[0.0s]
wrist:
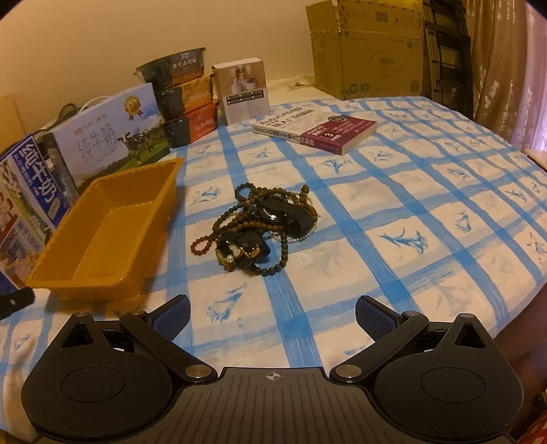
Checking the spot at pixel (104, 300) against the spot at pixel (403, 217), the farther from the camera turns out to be the spot at pixel (403, 217).
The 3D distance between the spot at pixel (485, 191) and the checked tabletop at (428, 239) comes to 22.5 cm.
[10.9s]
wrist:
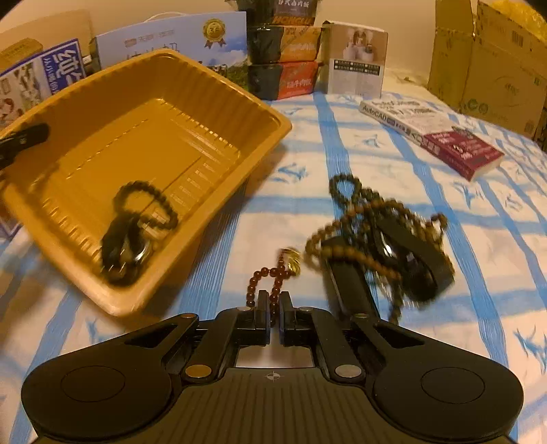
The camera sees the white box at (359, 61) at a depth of 44.3 cm.
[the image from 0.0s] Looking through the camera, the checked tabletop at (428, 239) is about 28.5 cm away.
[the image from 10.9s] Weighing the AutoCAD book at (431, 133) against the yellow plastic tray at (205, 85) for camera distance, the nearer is the yellow plastic tray.
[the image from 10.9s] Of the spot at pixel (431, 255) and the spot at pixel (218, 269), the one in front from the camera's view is the spot at pixel (431, 255).
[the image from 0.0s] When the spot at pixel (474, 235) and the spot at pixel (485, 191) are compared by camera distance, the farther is the spot at pixel (485, 191).
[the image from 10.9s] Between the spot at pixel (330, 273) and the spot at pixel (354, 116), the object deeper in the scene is the spot at pixel (354, 116).
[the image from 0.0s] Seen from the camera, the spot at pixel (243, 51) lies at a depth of 100.3 cm.
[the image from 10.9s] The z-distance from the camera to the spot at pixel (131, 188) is 21.9 cm.
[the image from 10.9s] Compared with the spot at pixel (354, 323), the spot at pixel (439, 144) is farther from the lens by 22.9 cm.
